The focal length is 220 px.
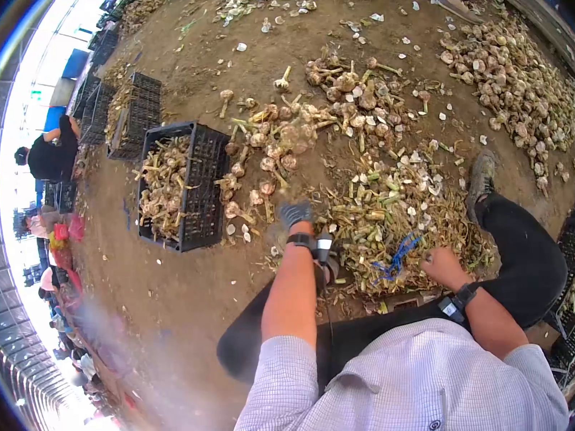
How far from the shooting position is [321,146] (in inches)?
27.06

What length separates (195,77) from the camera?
83.2cm

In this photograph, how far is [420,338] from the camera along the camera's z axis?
0.887 ft

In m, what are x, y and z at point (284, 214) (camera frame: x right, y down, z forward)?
(-0.007, -0.001, 0.558)

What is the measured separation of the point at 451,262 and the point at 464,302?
3.78 inches

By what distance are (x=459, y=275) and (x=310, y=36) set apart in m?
0.953

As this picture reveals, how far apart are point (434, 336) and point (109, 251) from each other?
1.766 m

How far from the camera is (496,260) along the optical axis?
48.9cm

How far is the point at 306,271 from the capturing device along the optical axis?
1.404 ft

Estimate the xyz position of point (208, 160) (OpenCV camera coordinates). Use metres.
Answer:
(-0.276, -0.190, 0.718)

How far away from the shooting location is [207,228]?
2.544 feet

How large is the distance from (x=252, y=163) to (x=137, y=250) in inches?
34.17

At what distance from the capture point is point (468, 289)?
1.011ft

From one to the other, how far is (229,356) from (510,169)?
999 millimetres

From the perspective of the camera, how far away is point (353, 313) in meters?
0.699

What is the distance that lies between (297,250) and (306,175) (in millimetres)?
329

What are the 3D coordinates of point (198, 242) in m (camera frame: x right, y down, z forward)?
(-0.319, 0.094, 0.737)

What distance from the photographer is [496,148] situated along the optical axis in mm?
468
